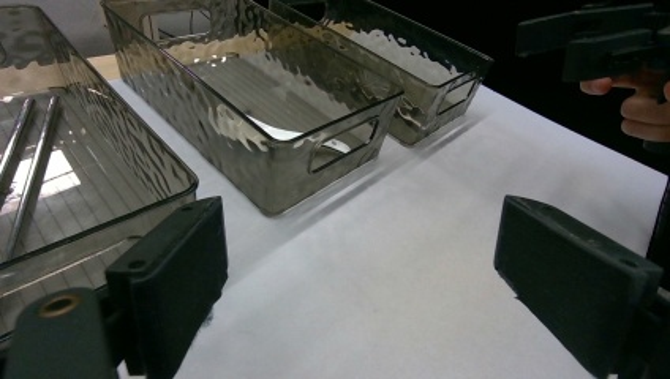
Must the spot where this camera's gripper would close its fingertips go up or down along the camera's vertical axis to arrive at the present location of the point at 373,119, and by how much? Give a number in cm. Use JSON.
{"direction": "up", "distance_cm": 6.8}

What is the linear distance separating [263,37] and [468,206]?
305mm

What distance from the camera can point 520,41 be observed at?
26.8 centimetres

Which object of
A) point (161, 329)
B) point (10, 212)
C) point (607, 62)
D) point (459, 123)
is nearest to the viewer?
point (161, 329)

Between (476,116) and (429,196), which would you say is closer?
(429,196)

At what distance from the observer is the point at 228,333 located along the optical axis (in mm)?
204

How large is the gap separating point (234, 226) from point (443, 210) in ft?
0.616

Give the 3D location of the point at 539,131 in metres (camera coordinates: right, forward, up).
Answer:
(0.289, 0.482, 0.082)

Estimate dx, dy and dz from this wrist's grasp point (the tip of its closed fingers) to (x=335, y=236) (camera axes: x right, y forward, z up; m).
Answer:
(-0.009, 0.160, -0.029)

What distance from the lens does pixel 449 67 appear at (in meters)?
0.464

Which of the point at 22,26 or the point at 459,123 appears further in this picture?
the point at 459,123

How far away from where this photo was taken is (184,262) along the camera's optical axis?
0.071 meters

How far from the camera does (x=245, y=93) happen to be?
1.287 ft

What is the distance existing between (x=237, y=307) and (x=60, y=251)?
0.103 m

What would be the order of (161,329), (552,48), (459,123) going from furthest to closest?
(459,123) > (552,48) > (161,329)

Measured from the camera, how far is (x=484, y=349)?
23.0 centimetres

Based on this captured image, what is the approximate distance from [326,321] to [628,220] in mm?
361

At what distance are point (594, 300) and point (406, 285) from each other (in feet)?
0.630

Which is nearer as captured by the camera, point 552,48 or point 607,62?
point 607,62

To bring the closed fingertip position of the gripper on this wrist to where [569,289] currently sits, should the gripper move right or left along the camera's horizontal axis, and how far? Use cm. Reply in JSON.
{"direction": "right", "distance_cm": 4.2}

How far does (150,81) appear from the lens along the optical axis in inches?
12.38

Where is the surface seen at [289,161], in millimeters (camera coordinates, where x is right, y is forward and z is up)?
(-31, 238, 19)

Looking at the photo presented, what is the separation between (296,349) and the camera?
0.205 meters

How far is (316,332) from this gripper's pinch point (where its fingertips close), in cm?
13.3

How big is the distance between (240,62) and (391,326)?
0.371 metres

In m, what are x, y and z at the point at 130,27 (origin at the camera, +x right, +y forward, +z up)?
(-0.178, 0.295, 0.141)

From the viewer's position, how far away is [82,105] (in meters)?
0.305
